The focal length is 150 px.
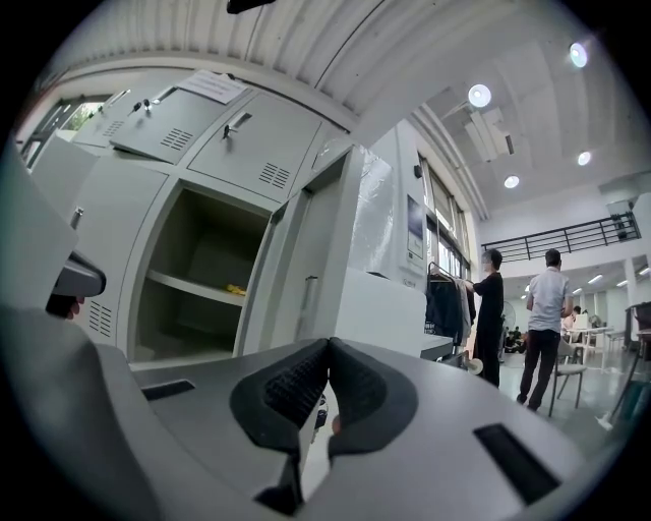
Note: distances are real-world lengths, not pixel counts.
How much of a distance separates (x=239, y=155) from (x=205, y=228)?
39.0cm

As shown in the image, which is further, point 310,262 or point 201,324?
point 201,324

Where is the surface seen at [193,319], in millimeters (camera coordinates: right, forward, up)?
(-571, 500, -238)

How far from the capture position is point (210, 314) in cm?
53.5

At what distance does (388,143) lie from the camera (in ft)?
5.547

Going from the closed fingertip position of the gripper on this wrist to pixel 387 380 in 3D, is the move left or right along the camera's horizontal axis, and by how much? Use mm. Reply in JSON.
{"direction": "right", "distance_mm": 32}

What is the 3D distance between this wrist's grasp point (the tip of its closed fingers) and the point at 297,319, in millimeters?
53

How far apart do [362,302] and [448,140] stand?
16.245 feet

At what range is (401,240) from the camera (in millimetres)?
1420

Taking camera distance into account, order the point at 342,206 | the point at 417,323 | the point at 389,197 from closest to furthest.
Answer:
the point at 342,206 < the point at 417,323 < the point at 389,197

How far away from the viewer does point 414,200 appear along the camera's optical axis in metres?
1.720

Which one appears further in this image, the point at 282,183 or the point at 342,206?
the point at 282,183

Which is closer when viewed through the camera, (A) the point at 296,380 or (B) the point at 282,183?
(A) the point at 296,380

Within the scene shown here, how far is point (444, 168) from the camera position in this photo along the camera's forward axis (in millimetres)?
3387

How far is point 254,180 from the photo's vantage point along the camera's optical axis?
0.336 m

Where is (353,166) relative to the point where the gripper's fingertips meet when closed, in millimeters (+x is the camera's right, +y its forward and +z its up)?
(31, 41, 154)

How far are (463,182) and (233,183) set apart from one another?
20.378 feet

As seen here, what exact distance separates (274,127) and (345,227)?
49.8 centimetres

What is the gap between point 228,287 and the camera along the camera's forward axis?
1.508 feet

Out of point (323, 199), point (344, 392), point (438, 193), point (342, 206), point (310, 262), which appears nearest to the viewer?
point (344, 392)

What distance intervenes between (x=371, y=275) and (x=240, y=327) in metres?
0.335

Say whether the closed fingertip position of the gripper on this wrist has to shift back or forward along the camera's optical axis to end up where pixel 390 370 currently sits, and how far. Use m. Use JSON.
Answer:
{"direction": "back", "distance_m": 0.043}

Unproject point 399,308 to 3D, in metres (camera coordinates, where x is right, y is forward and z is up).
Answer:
(0.213, 0.444, -0.144)

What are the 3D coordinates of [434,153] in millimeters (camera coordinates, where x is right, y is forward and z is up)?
(2703, 3052, 2825)

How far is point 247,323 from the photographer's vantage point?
28.4 centimetres

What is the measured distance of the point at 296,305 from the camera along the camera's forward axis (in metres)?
0.159

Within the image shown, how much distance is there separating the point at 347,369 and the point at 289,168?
1.531ft
